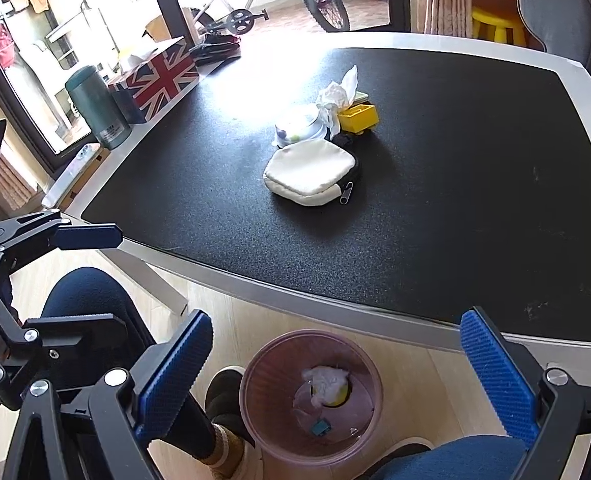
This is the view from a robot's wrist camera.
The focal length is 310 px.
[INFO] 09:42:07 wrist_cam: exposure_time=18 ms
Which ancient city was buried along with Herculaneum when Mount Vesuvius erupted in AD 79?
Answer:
Pompeii was buried along with Herculaneum in that eruption.
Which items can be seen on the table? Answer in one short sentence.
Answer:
The table holds a white and black zip pouch, a clear round container, a crumpled tissue, a yellow item, a flask and a box with a Union Jack design.
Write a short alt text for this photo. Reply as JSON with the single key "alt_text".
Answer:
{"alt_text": "A black-topped table with a small pouch and other items on it, above a bin on a pale floor, with blue-padded gripper fingers at the edges."}
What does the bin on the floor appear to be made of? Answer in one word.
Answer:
Plastic
The spot at pixel (254, 26) — depth?
Answer:
Its depth is about 1457mm.
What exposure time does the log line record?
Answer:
The log line records an exposure time of 18 ms.
